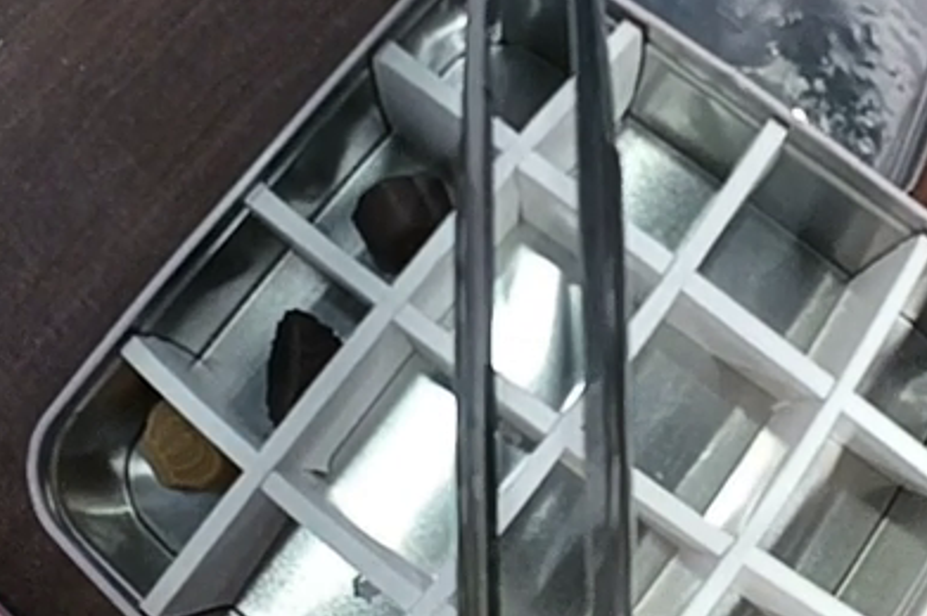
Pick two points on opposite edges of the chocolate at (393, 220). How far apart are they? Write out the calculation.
Real size ≈ 2.5 cm
Endpoints: (367, 247), (436, 178)
Size in the image = √((436 − 367)² + (247 − 178)²) = 98 px
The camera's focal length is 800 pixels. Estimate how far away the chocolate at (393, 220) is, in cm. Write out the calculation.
Depth = focal length × real size ÷ size in the image = 800 × 2.5 ÷ 98 = 20.4 cm
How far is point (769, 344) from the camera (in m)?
0.168
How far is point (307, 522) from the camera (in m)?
0.155
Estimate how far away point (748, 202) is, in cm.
22.2
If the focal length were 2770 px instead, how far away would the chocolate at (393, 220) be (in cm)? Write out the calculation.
Depth = focal length × real size ÷ size in the image = 2770 × 2.5 ÷ 98 = 70.7 cm
